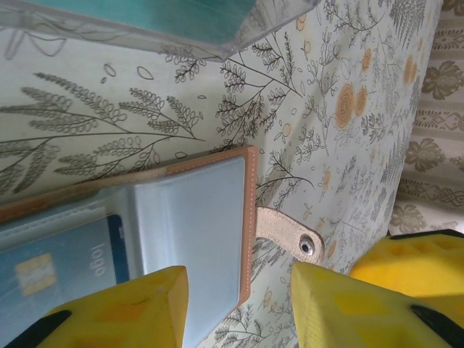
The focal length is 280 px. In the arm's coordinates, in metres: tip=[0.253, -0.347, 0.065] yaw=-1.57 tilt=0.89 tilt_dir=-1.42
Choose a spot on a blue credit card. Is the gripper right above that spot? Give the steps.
Blue credit card: at (54, 270)
Going straight down, the gripper lands at: (169, 240)
Error right in the picture ≈ -0.042 m
Error up in the picture ≈ 0.010 m, ignoring height (the point only appears below the landing spot because of the viewpoint)
Picture right, in the arm's axes = (cos(yaw), sin(yaw)) = (cos(-1.57), sin(-1.57)) = (0.001, -1.000)
Picture up, in the arm's axes = (-sin(yaw), cos(yaw)) = (1.000, 0.001)
Move = error right × picture right + error up × picture up = -0.042 × (0.001, -1.000) + 0.010 × (1.000, 0.001) = (0.010, 0.042) m
Goal = tip + move = (0.253, -0.347) + (0.010, 0.042) = (0.263, -0.305) m
Distance to move = √(0.010² + 0.042²) = 0.043 m
Lined up (within 0.02 m)? 0.043 ≥ 0.02, so no
